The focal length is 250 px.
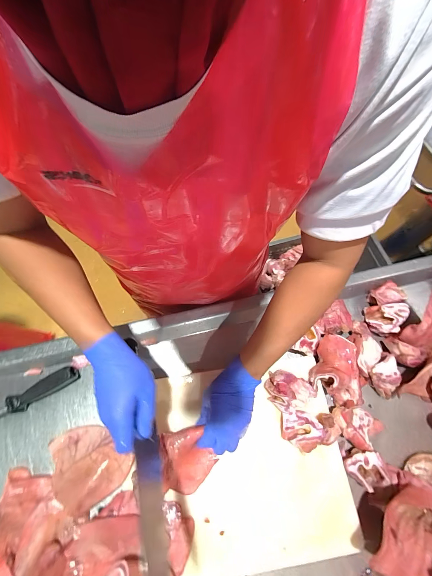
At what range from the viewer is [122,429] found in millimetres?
307

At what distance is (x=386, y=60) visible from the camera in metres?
0.148

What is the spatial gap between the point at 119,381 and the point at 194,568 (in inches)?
12.51

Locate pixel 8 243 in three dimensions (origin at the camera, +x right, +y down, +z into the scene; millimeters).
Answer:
(-265, -57, 316)

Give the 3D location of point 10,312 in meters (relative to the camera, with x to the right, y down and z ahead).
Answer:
(-1.069, 0.125, 1.285)

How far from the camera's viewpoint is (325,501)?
1.328 ft

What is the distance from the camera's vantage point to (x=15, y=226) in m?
0.319

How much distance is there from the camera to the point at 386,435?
0.463 meters

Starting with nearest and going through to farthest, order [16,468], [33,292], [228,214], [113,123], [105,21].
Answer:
[105,21], [113,123], [228,214], [33,292], [16,468]

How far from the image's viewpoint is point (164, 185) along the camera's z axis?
0.189 metres

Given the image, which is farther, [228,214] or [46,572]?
[46,572]

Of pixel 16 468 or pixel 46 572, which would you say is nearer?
pixel 46 572

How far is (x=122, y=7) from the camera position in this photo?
0.367 ft

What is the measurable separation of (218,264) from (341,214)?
5.78 inches

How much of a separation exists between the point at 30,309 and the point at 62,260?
4.154 ft

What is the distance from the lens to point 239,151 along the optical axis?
0.180 meters

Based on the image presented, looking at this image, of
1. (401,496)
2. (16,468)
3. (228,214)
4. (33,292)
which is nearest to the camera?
(228,214)

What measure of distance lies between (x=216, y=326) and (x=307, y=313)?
0.215 metres

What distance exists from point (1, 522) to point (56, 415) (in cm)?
15.2

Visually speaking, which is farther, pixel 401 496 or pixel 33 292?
pixel 401 496

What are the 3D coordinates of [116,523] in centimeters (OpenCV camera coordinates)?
(-15.0, 35.3, 37.1)

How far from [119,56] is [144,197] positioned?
3.31 inches

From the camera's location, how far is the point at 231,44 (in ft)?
0.440
